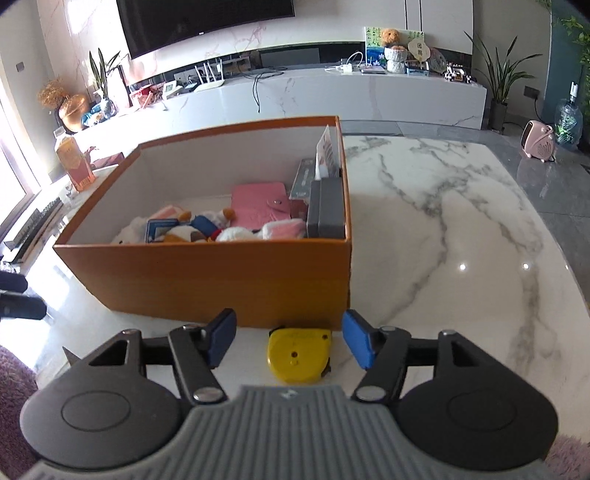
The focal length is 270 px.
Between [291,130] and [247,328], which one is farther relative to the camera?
[291,130]

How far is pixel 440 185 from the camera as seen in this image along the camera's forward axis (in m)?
0.38

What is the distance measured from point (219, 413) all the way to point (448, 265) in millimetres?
301

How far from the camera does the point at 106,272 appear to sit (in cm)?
22.2

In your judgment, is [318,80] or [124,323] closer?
[124,323]

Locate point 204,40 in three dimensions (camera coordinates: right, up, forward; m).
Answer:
(-0.585, 1.421, 1.427)

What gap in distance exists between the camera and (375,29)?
1.26 metres

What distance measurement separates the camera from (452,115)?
139.4 cm

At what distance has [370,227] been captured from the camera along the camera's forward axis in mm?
334

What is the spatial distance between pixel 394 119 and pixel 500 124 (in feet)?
2.66

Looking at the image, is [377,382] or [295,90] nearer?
[377,382]

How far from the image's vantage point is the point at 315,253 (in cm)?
17.2

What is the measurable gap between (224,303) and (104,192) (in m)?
0.23

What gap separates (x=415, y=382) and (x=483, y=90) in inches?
73.58

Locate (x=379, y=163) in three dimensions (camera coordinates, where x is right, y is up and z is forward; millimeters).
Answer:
(150, 144, 433)

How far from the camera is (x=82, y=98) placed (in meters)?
1.59

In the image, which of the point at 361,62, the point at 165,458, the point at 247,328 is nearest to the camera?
the point at 165,458

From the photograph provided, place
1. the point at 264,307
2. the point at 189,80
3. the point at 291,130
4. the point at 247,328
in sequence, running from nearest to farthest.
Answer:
1. the point at 264,307
2. the point at 247,328
3. the point at 291,130
4. the point at 189,80

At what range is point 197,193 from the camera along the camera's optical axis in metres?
0.41

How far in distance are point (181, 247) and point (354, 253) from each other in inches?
7.72

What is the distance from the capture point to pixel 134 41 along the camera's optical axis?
4.252 feet

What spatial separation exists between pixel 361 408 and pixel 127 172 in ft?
1.32

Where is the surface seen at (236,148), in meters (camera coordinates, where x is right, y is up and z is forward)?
(-0.072, 0.134, 0.349)
